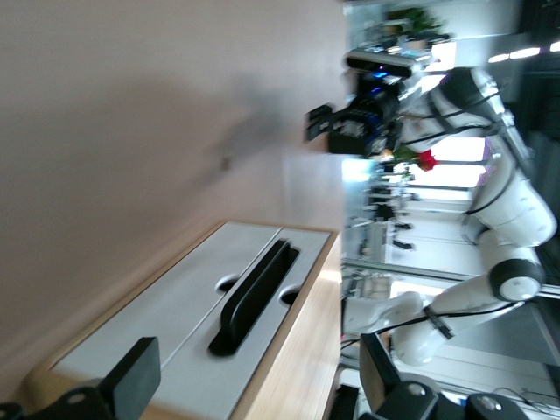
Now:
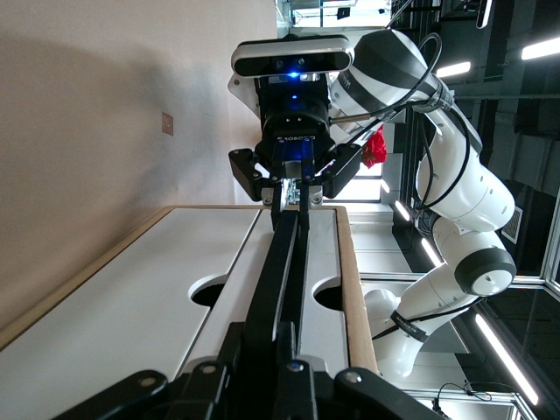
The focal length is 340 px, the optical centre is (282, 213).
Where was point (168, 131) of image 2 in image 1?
[226, 168]
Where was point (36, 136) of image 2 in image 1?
[146, 195]
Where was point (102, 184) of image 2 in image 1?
[180, 213]
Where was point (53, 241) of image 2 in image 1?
[153, 248]
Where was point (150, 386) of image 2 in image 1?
on the gripper
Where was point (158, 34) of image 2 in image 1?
[221, 105]
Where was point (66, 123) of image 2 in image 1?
[161, 184]
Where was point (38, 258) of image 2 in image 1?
[146, 257]
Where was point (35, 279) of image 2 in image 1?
[144, 268]
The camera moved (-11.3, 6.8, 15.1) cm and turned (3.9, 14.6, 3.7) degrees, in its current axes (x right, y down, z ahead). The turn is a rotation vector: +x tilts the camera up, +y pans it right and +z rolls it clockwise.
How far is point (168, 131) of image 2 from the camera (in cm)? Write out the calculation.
Match in image 1: (226, 168)
Lens distortion: small
Corrected for the turn = (226, 168) rotated by (-3.9, -14.6, -3.7) degrees = (129, 196)
Disparity in y = 196 - 131 = 65 px
Pixels from centre = 196 - 213 = -17 px
Depth = (focal length · move down - pixels from centre · move ahead) / disparity = (340 · 6.8 - (-17) · 15.1) / 65 = (2312 - (-256.7)) / 65 = 2568.7 / 65 = 39.5 cm
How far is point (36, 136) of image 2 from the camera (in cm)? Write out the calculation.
Match in image 1: (146, 195)
Lens distortion: small
Corrected for the turn = (146, 195) rotated by (-3.9, -14.6, -3.7) degrees = (31, 231)
Disparity in y = 231 - 136 = 95 px
Pixels from centre = 231 - 213 = 18 px
Depth = (focal length · move down - pixels from centre · move ahead) / disparity = (340 · 6.8 - 18 · 15.1) / 95 = (2312 - 271.8) / 95 = 2040.2 / 95 = 21.5 cm
